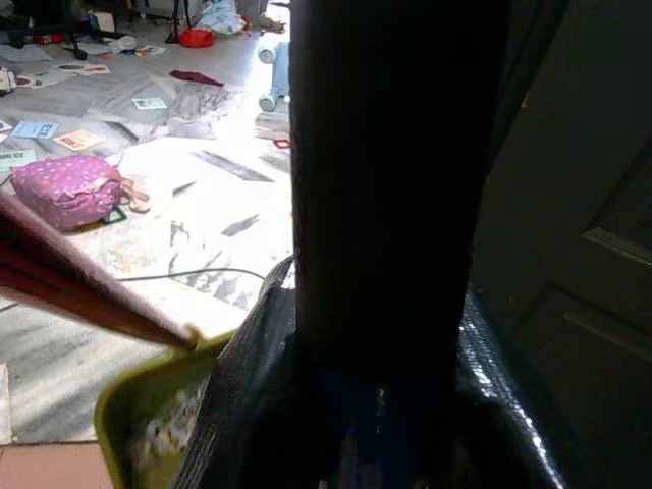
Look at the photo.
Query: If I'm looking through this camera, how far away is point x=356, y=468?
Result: From the lens, point x=356, y=468 is about 0.064 metres away.
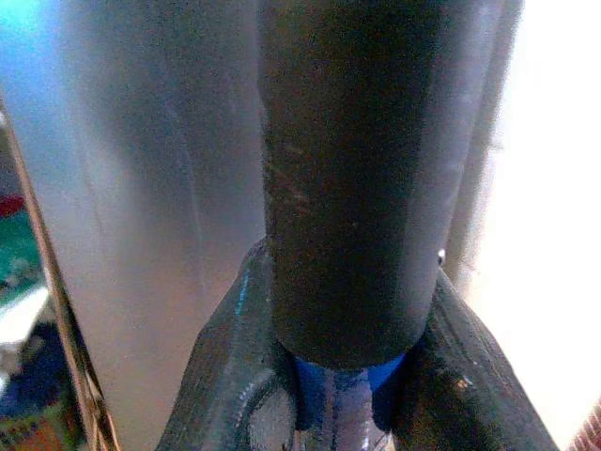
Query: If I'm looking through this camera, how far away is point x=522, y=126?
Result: From the lens, point x=522, y=126 is about 0.591 metres away.
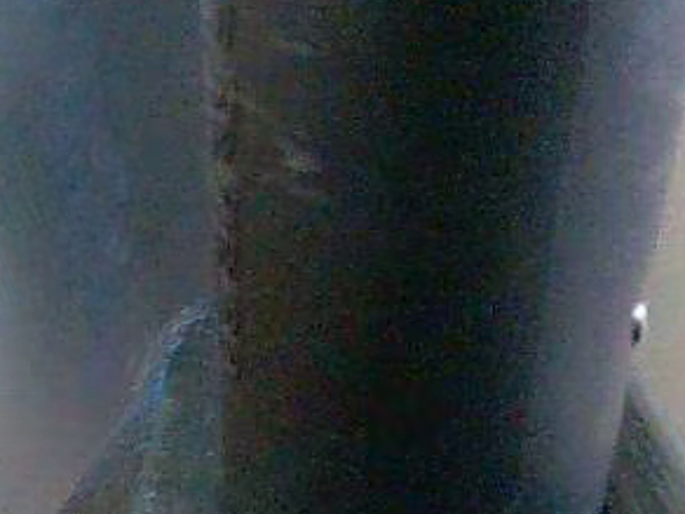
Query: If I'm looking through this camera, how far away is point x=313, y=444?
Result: From the lens, point x=313, y=444 is about 0.055 metres away.
